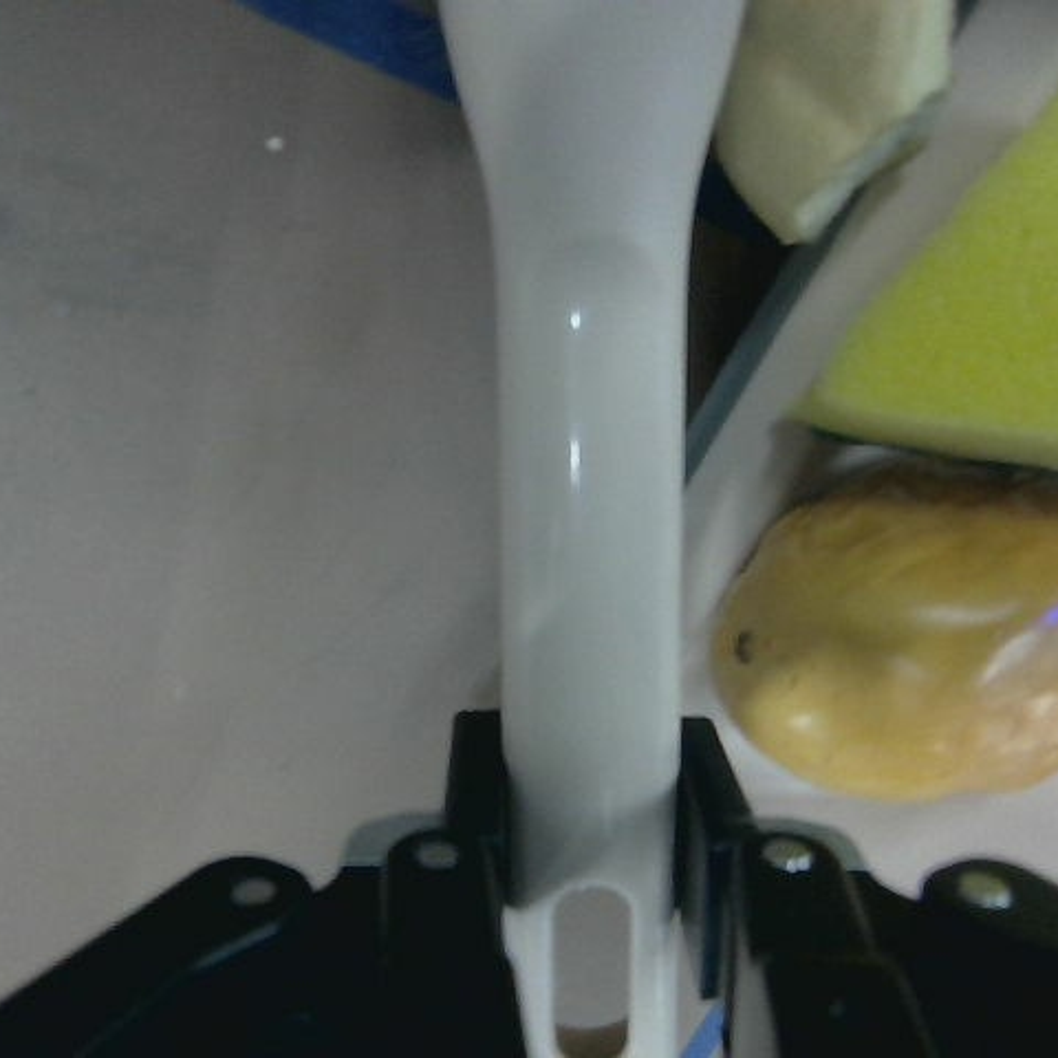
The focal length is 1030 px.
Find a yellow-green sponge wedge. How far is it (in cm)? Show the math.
Pixel: (1034, 340)
Edge pixels: (993, 460), (1056, 95)
Span in pixels = sqrt((1056 - 993)^2 + (460 - 95)^2) = 370 px
Real span ≈ 5.4 cm
Distance = focal length * real span / span in pixels = 1030 * 5.4 / 370 = 15.0 cm
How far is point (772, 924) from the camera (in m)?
0.099
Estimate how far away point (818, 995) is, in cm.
8.1
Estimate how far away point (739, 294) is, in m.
0.193
